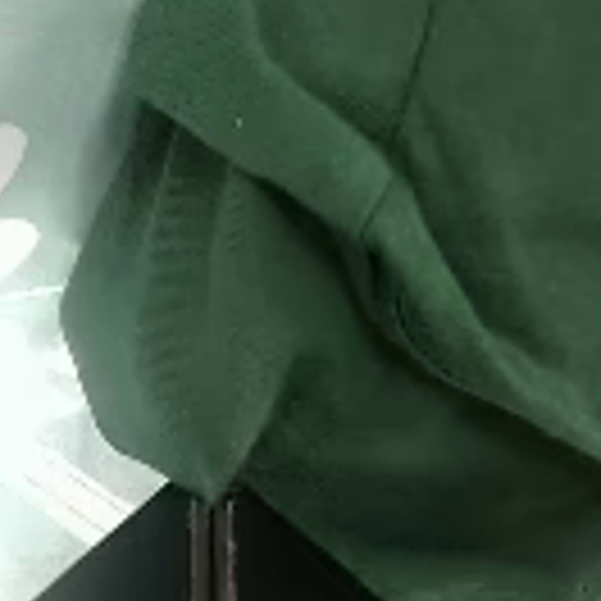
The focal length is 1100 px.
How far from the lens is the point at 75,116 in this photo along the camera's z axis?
201 mm

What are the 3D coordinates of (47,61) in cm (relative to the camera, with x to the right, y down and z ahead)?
(-4.4, -4.2, 19.2)

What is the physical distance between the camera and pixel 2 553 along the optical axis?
0.23 metres

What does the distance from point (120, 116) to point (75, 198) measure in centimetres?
1.8

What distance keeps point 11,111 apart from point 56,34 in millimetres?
16

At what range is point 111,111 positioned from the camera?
20.9cm

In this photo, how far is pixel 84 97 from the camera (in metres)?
0.20

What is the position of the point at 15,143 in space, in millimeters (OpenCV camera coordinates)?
(-50, -28, 192)

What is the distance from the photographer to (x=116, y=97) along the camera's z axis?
0.21m

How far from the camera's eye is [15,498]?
227 millimetres

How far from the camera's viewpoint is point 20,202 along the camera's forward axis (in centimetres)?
19.8

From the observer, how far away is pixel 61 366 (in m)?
0.22

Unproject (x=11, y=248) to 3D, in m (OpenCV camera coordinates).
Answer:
(-0.053, -0.010, 0.200)

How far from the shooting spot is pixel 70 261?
0.21 m
